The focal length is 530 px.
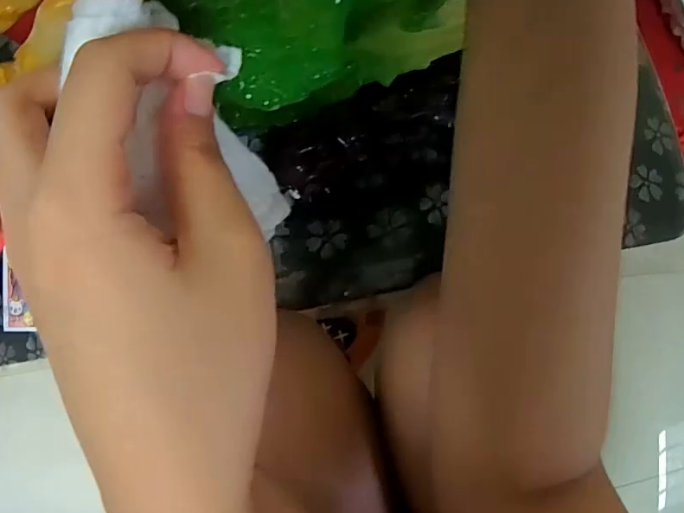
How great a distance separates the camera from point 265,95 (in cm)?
16.4

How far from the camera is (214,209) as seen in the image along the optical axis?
0.132 m

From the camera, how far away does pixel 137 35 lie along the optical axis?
122 millimetres

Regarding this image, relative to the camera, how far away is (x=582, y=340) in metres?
0.190

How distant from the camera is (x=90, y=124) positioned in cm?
11.1

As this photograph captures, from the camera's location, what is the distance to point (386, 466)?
1.134 ft

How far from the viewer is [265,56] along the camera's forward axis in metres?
0.160
